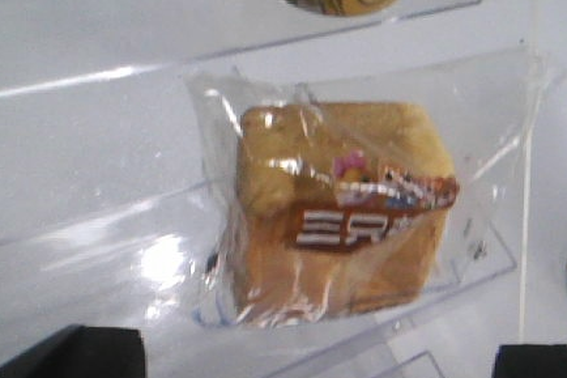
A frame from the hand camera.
- Hey, how wide's the bread seen at (290,280)?
A: 0.140m B: 0.071m
- B
